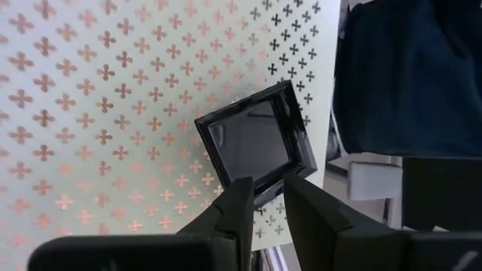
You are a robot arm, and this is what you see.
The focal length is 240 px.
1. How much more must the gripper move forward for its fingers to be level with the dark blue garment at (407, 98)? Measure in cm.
approximately 33.5 cm
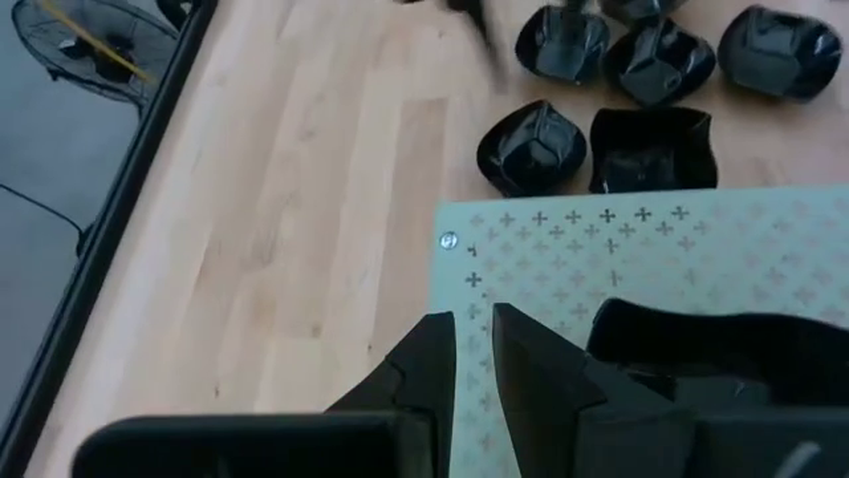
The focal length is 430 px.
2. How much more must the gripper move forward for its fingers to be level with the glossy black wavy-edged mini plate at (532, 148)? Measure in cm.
approximately 27.0 cm
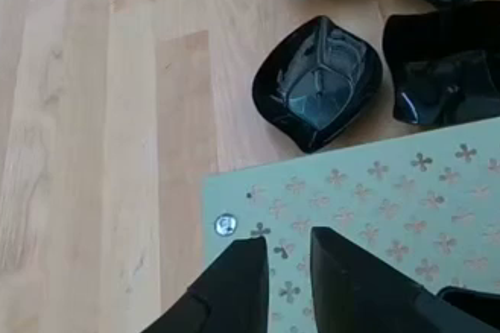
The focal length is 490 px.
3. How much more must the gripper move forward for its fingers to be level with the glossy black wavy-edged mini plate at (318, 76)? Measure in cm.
approximately 24.3 cm
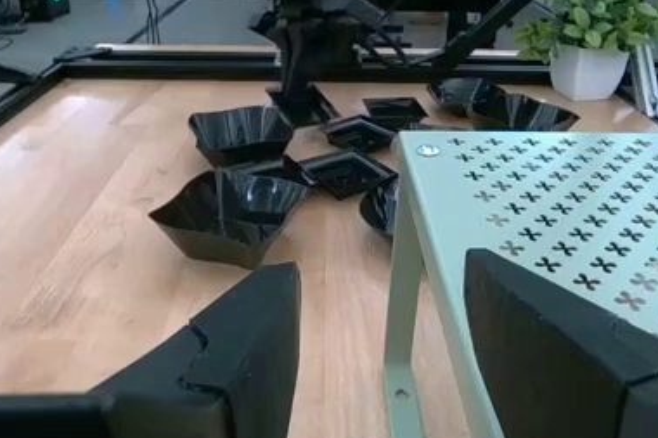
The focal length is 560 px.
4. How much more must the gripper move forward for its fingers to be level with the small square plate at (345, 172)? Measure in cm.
approximately 36.4 cm
